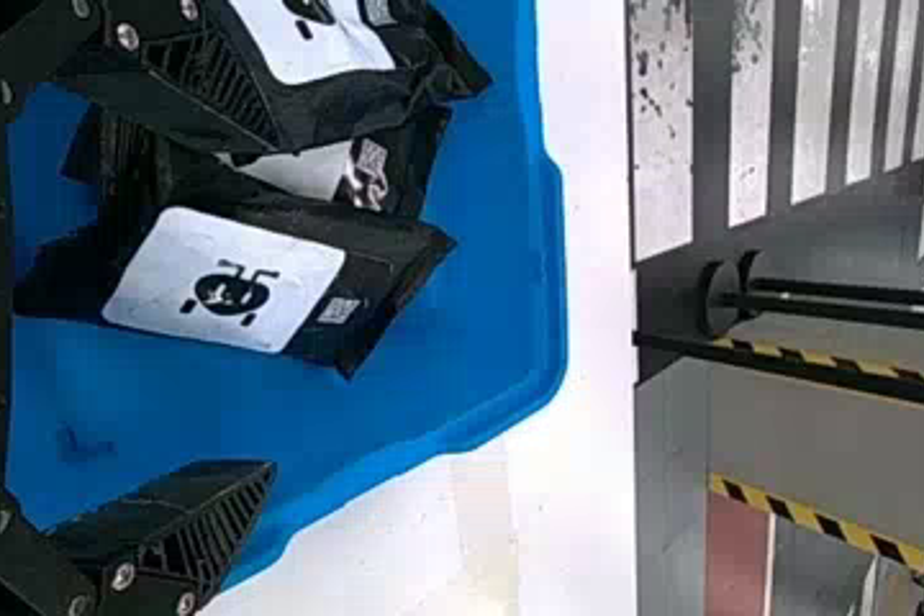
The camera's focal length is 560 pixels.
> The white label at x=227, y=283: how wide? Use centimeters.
6.3 cm
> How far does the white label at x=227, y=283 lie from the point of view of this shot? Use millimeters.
187 mm
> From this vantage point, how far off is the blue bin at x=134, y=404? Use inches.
8.3 in
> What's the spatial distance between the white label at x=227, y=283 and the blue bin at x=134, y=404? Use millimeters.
69 mm
